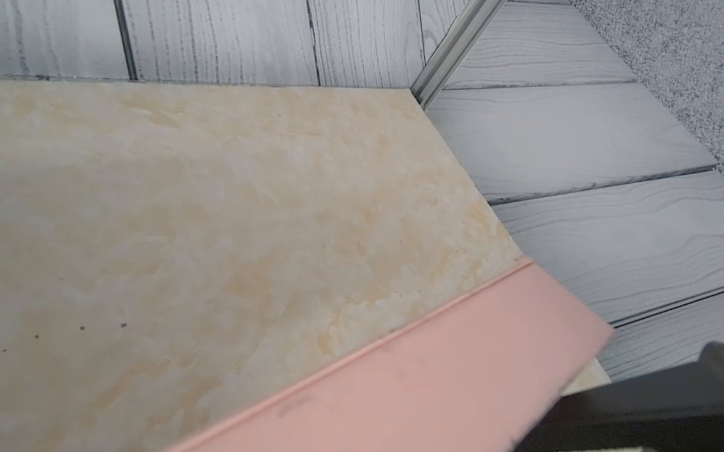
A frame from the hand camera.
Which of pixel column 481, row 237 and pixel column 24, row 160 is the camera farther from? Pixel column 481, row 237
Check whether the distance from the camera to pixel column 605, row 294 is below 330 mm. No
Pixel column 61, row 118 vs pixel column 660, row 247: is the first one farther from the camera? No
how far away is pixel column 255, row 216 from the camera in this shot 375 mm
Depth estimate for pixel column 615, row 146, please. 568 mm
